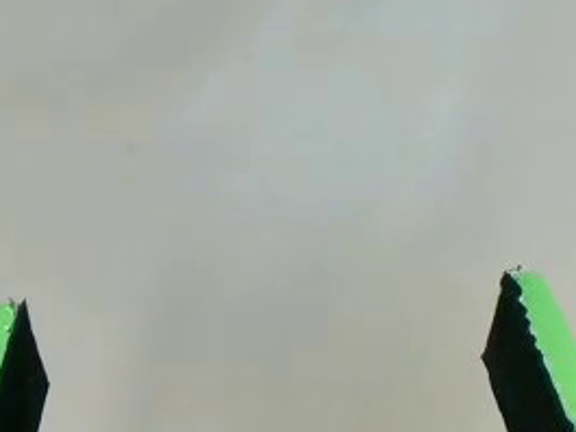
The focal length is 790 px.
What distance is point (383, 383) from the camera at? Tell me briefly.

0.365 m, roughly.

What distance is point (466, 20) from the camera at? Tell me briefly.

0.358 m, roughly.

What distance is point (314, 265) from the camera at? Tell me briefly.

0.365 m, roughly.

